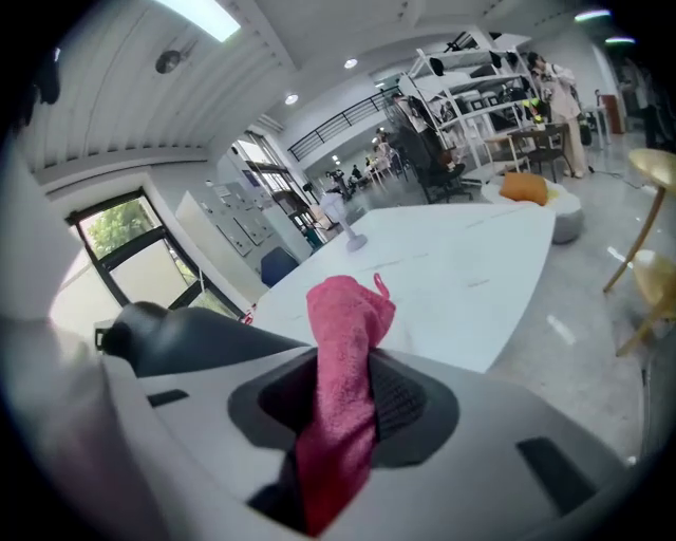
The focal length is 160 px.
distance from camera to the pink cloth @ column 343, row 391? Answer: The camera is 7.3 centimeters from the pink cloth @ column 343, row 391.
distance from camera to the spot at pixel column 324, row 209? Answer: The camera is 44.6 centimeters from the spot at pixel column 324, row 209.
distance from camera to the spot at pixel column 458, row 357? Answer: The camera is 13.0 centimeters from the spot at pixel column 458, row 357.
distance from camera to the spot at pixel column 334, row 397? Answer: The camera is 7.1 centimeters from the spot at pixel column 334, row 397.
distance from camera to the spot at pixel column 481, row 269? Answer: The camera is 18.8 centimeters from the spot at pixel column 481, row 269.
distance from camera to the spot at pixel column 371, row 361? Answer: The camera is 8.5 centimeters from the spot at pixel column 371, row 361.
